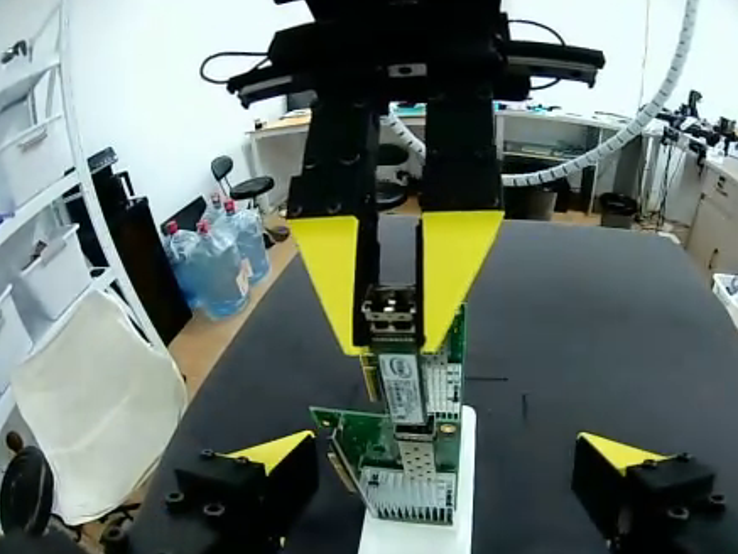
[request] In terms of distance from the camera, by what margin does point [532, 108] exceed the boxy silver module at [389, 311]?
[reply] My estimate is 196.9 cm.
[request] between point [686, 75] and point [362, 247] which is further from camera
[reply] The more distant is point [686, 75].
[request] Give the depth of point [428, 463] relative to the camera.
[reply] 14.6 cm or so.
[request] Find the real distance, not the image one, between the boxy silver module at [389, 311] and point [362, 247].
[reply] Close to 2.1 cm.
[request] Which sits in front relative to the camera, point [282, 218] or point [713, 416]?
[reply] Going with point [713, 416].
